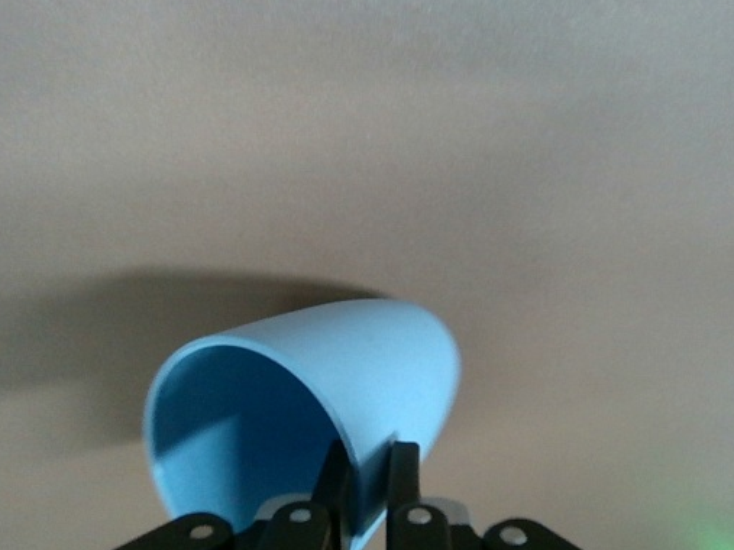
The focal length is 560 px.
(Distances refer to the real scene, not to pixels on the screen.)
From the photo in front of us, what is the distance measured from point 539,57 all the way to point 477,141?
41mm

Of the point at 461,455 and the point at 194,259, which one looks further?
the point at 461,455

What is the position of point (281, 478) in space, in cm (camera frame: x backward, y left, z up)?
(-20.5, 3.1, -7.4)

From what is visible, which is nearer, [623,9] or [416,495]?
[416,495]

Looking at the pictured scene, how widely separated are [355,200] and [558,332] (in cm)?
13.8

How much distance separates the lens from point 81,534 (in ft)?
0.866

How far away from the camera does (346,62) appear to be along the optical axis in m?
0.203

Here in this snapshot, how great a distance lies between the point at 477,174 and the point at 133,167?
133mm

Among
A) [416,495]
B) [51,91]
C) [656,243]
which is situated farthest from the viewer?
[656,243]

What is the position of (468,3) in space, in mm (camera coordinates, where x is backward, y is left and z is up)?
(-205, -37, 100)

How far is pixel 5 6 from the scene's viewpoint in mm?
171

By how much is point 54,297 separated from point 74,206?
0.120ft

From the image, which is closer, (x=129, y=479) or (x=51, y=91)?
(x=51, y=91)

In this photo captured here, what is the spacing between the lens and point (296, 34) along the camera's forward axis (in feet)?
0.638

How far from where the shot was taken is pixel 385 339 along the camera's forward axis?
0.187 metres

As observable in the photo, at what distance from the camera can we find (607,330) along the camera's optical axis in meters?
0.303

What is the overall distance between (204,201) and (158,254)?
27mm

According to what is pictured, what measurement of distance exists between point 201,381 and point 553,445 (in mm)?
236

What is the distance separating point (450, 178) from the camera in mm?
235

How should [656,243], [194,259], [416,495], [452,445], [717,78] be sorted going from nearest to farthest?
[416,495] < [194,259] < [717,78] < [656,243] < [452,445]

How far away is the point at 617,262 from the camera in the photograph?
0.927ft

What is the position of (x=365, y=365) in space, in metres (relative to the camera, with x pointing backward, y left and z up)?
(-0.161, 0.000, -0.026)

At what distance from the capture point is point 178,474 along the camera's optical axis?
172mm
